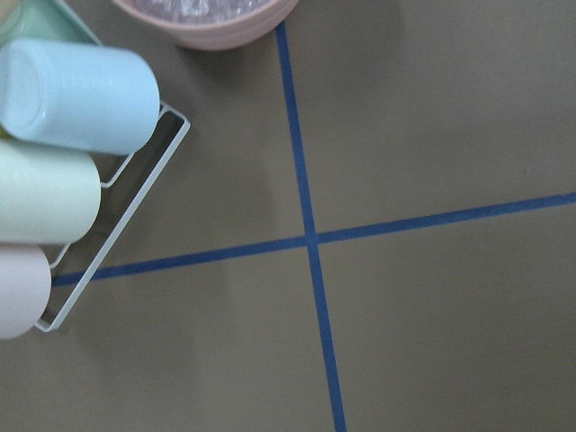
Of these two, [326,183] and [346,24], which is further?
[346,24]

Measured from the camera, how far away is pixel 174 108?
425mm

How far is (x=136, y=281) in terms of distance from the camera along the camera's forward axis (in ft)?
1.322

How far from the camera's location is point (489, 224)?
0.402 meters

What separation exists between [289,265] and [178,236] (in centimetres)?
11.2

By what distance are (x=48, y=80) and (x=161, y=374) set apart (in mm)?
268

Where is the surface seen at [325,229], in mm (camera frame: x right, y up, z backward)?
(36, -11, -406)

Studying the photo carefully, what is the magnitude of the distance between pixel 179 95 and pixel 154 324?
22.8 cm

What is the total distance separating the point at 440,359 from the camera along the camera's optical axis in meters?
0.381

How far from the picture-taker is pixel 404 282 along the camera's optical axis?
39.5cm

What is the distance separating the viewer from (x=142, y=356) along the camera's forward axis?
1.282 feet

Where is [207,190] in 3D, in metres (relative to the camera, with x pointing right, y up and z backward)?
(-0.081, 0.028, -0.417)

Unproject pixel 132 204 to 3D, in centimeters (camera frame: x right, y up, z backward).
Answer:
(-15.2, 1.3, -41.0)

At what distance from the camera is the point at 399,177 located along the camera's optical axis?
0.413 metres

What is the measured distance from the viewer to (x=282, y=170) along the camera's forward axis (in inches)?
16.46

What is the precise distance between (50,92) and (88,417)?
294 mm

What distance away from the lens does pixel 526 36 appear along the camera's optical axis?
435mm

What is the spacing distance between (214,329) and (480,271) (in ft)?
0.838

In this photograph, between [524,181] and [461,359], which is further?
[524,181]

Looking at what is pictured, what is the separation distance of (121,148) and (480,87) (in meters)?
0.350

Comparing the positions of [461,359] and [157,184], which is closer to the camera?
[461,359]
